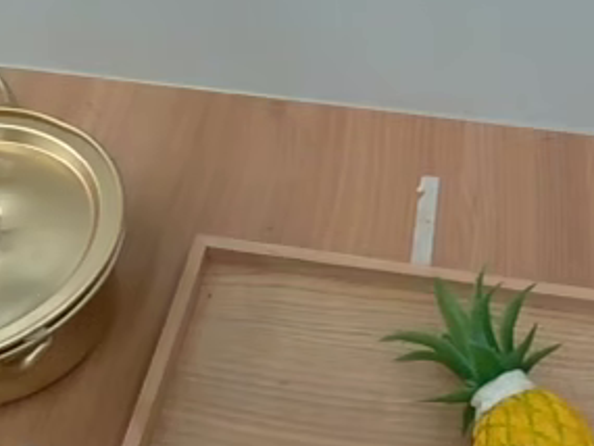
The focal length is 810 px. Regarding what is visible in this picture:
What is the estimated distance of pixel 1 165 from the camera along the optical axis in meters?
0.445

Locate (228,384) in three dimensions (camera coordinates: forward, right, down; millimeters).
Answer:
(424, -35, 85)

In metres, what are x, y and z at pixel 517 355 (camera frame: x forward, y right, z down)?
(0.365, 0.103, 0.061)

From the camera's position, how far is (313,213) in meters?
0.508

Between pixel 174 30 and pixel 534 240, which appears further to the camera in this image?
pixel 174 30

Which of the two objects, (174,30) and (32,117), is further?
(174,30)

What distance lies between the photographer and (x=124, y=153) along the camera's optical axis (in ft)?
1.796

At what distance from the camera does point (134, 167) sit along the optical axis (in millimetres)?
539

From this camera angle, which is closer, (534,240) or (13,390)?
(13,390)

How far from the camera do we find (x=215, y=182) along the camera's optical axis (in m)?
0.528

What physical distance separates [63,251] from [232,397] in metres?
0.111

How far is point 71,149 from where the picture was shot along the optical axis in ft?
1.466

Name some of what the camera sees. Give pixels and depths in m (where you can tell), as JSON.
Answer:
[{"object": "wooden tray", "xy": [284, 409], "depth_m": 0.413}, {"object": "pineapple", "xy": [534, 438]}]

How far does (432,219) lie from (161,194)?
0.172m

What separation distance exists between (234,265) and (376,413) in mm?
123

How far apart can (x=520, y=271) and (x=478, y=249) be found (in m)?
0.029

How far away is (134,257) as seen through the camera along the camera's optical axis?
1.611 ft

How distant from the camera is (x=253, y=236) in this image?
498 millimetres
